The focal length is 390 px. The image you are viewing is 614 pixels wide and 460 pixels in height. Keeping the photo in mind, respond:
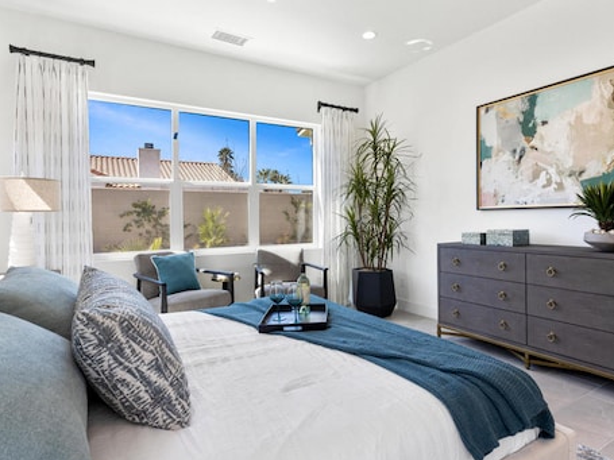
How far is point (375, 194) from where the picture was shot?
4463mm

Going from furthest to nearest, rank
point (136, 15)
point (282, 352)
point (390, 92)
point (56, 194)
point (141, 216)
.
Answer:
point (390, 92) > point (141, 216) > point (136, 15) > point (56, 194) > point (282, 352)

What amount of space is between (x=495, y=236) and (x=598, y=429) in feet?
4.89

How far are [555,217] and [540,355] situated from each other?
1132 millimetres

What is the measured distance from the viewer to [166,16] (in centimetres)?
345

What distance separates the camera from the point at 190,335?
1.85 meters

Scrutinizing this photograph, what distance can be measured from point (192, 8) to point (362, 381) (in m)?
3.31

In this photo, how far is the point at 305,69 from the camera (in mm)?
4666

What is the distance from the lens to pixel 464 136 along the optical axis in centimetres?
392

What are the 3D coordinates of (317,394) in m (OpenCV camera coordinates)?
(0.04, 0.51, 1.23)

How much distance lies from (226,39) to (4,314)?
3.54 meters

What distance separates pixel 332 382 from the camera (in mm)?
1313

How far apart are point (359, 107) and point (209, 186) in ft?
7.54

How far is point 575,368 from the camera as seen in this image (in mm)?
2653

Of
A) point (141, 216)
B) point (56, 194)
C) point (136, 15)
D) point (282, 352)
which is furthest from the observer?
point (141, 216)

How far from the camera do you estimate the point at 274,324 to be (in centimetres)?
190

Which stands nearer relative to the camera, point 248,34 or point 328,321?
point 328,321

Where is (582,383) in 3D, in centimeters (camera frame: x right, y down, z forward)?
(190, 106, 265)

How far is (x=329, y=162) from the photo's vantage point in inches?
193

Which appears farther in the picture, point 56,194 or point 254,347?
point 56,194

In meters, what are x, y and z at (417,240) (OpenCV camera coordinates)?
(1.29, 0.12, 4.52)

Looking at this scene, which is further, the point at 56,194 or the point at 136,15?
the point at 136,15

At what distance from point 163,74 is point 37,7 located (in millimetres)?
1090
